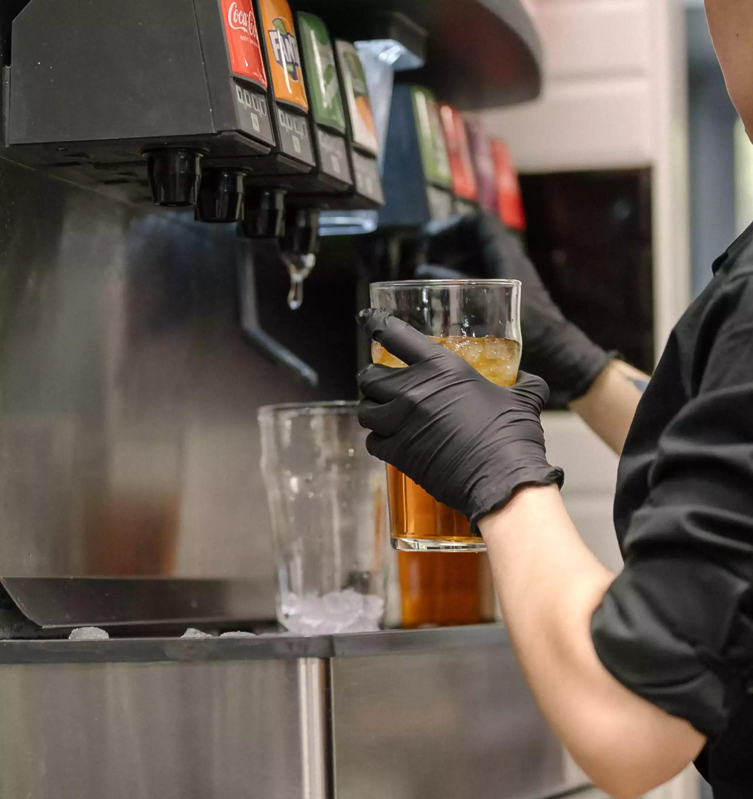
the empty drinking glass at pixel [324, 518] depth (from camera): 43.9in
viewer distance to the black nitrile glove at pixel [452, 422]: 34.7in
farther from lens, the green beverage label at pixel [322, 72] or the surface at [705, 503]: The green beverage label at pixel [322, 72]
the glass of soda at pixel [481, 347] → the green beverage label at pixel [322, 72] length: 9.3in
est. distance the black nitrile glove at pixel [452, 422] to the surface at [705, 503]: 6.6in
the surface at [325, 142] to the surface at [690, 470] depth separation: 10.7in
